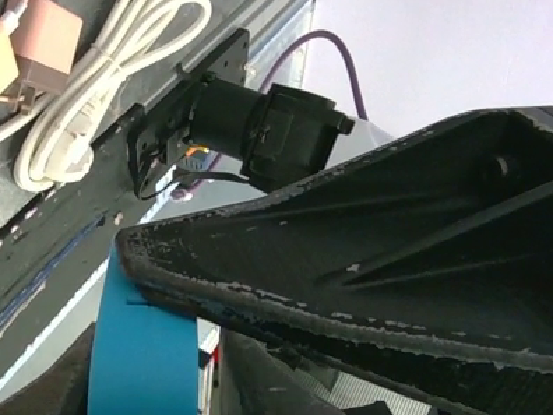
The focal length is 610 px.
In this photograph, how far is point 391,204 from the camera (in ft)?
0.398

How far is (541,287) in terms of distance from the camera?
107mm

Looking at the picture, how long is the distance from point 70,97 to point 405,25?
52.4 cm

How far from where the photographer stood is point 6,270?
382 mm

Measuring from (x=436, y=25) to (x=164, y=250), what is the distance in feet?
2.372

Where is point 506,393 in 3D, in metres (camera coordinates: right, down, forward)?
(0.030, 0.025, 0.085)

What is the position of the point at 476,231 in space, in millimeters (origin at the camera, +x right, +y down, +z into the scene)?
(32, 4, 107)

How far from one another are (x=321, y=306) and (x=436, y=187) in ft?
0.140

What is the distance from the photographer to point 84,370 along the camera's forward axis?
0.321 feet

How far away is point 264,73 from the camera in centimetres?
71.9

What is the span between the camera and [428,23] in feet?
2.503

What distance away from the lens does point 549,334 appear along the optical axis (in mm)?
98

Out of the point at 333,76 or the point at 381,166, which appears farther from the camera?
the point at 333,76

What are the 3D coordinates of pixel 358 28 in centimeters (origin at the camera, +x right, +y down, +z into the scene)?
(9.7, -22.3, 80.2)

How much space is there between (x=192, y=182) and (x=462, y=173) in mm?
504

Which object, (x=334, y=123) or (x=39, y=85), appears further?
(x=334, y=123)

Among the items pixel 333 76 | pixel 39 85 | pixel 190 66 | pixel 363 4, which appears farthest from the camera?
pixel 333 76

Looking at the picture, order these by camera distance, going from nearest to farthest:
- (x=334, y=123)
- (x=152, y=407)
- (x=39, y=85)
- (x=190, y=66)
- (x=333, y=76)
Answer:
(x=152, y=407), (x=39, y=85), (x=334, y=123), (x=190, y=66), (x=333, y=76)

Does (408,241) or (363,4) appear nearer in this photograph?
(408,241)

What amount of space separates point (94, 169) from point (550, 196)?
1.253ft

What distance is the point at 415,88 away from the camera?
82.3cm

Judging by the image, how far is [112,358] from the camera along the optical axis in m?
0.089
